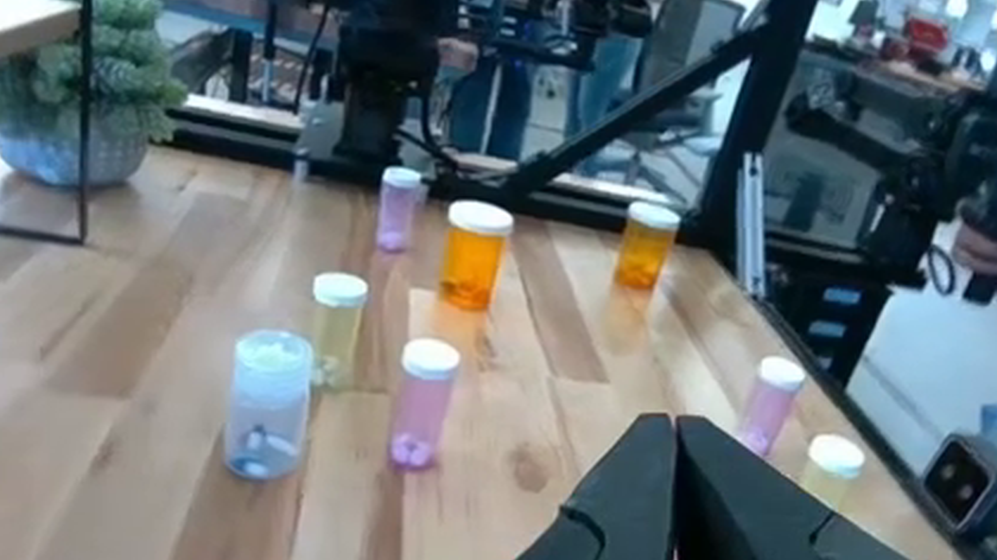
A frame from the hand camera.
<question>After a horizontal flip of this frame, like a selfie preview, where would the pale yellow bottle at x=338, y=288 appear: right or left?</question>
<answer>right</answer>
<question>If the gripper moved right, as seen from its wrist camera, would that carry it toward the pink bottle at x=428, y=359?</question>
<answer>no</answer>
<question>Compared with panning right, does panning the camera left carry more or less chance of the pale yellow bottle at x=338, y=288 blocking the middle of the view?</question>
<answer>more</answer>
